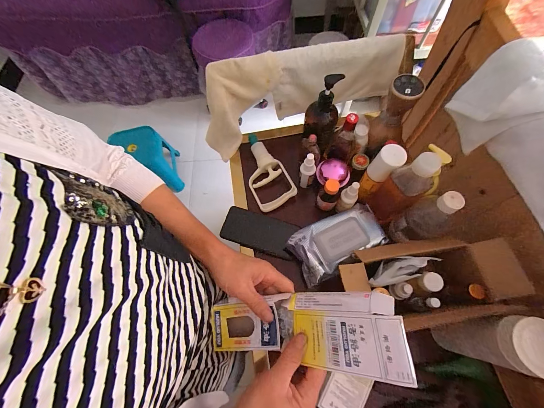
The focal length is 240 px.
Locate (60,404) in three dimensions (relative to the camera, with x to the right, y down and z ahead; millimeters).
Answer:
(-122, 116, 137)

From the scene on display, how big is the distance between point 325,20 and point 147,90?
1.450 m

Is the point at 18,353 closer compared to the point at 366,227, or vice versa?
the point at 18,353

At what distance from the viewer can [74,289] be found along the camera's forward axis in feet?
0.537

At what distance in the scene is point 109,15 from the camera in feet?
4.701

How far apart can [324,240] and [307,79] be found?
363 millimetres

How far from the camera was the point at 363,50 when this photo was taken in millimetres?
492

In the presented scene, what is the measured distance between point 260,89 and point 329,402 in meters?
0.603

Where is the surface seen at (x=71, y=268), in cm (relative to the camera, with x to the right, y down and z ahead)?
(-14.1, 4.6, 16.7)

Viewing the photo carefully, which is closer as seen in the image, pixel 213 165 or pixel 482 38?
pixel 482 38

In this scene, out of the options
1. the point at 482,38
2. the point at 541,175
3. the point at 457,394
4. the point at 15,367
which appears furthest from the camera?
the point at 482,38

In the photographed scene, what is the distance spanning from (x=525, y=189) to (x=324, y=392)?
432 mm

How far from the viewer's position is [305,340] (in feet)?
0.921

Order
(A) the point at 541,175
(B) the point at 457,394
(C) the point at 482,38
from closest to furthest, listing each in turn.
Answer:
(A) the point at 541,175 → (B) the point at 457,394 → (C) the point at 482,38

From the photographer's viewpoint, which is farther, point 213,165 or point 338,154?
point 213,165

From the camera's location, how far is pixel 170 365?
22.1cm

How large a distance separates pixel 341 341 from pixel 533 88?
403 mm

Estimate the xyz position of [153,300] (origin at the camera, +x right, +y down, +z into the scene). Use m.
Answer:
(-0.107, 0.087, 0.215)

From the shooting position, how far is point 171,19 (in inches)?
54.08

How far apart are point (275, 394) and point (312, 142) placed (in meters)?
0.423

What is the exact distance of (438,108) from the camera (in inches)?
24.14

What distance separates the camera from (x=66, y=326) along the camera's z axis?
14.7 centimetres

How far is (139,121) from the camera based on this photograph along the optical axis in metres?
1.757
